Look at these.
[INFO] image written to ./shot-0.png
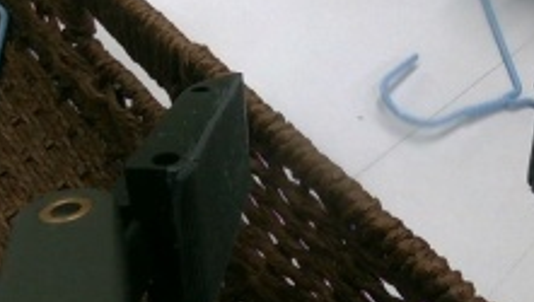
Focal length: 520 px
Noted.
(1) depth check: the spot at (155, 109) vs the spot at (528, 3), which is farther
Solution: The spot at (528, 3)
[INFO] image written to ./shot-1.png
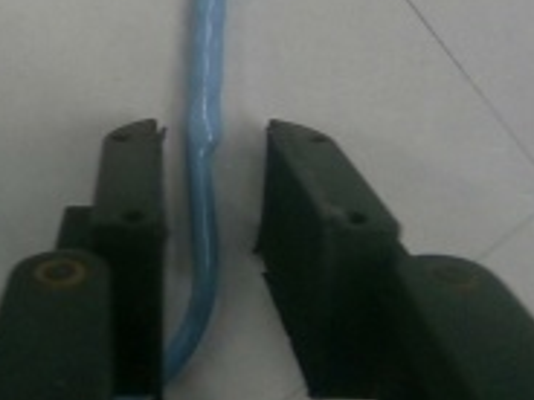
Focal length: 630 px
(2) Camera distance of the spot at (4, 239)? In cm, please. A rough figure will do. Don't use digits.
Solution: Eleven centimetres
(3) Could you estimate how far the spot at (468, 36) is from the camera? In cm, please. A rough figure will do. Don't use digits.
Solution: Twelve centimetres
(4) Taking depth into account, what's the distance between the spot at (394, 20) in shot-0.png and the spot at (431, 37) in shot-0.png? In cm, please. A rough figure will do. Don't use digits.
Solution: Three centimetres
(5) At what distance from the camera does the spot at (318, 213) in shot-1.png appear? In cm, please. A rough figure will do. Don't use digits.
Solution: Seven centimetres
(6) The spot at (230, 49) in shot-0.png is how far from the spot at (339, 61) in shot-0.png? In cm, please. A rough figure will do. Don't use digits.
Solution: Seven centimetres
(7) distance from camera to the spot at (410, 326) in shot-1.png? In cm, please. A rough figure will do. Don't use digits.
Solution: Seven centimetres
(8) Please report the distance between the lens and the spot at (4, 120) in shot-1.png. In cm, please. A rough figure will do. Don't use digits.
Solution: Eleven centimetres
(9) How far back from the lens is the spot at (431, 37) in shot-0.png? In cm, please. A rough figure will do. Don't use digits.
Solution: Thirty-five centimetres
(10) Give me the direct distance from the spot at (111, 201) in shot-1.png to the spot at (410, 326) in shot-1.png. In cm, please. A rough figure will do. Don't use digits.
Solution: Four centimetres
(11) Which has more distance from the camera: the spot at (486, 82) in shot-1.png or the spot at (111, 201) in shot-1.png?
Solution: The spot at (486, 82) in shot-1.png
